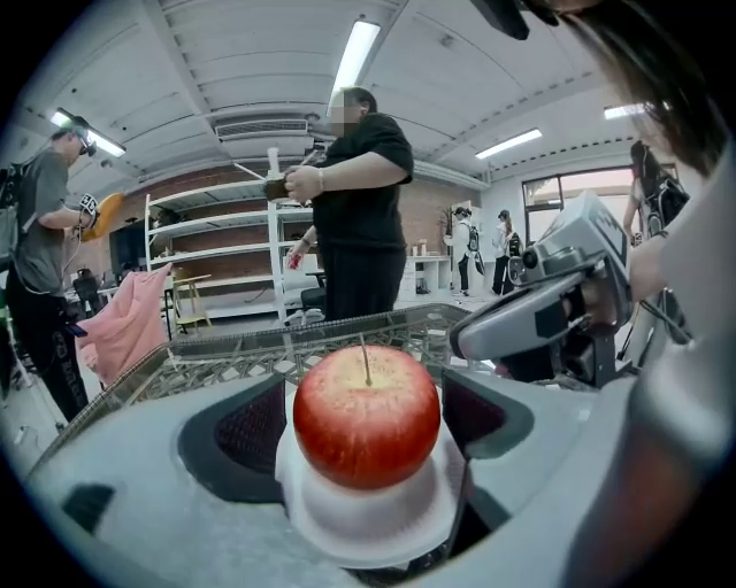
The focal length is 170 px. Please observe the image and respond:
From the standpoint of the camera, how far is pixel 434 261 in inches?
133.60

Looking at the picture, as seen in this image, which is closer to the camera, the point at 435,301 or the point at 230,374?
the point at 230,374

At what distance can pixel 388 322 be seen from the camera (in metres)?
0.347

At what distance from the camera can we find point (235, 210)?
2.360 meters

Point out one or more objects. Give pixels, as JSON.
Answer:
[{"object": "red apple", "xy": [365, 416]}, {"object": "small white plate", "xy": [368, 519]}]

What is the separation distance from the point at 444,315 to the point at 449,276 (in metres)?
3.634

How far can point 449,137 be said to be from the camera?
2416 millimetres

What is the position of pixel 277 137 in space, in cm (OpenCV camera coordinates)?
(-130.8, -222.2, 186.8)

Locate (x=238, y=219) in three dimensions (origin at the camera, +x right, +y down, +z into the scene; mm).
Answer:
(-1847, -1002, 2057)

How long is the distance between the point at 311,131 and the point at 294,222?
1.521 m

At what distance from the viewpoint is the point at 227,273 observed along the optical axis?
2.456 metres

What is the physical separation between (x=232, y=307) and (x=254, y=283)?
0.562 m

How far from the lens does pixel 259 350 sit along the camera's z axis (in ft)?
0.808

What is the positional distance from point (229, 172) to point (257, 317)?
8.420 ft

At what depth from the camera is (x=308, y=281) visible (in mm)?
2255

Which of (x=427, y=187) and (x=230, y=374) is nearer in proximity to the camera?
(x=230, y=374)

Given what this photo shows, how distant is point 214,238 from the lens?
230.1 centimetres

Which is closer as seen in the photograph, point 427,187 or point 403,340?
point 403,340
